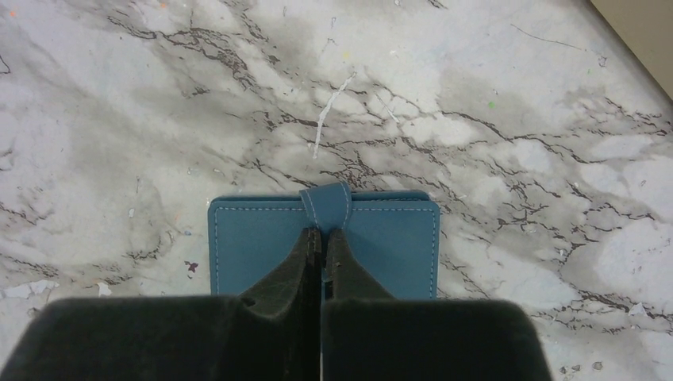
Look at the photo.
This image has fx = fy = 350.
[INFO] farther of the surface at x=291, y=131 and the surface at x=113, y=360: The surface at x=291, y=131.
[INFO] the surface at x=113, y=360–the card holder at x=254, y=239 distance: 12.6 cm.
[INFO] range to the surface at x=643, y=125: 16.4 cm.
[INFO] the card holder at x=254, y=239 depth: 15.5 cm.
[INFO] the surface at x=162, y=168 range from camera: 16.1 cm.
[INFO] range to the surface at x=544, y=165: 16.6 cm.
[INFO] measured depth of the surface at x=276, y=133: 15.9 cm.
